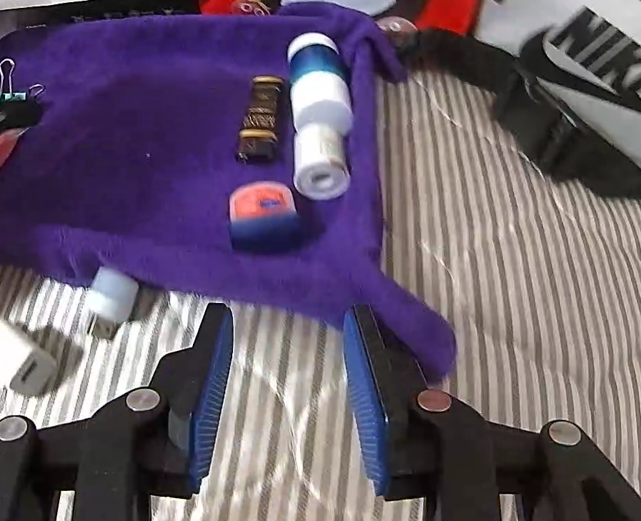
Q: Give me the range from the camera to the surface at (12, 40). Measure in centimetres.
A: It's roughly 28.9 cm from the lens.
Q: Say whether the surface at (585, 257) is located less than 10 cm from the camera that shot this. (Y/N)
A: N
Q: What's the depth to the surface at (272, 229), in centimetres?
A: Close to 21.1 cm.
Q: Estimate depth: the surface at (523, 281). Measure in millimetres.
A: Depth: 225 mm.
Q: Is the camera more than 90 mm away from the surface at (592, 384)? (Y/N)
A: Y
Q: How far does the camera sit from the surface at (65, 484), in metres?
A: It's roughly 0.064 m from the lens.
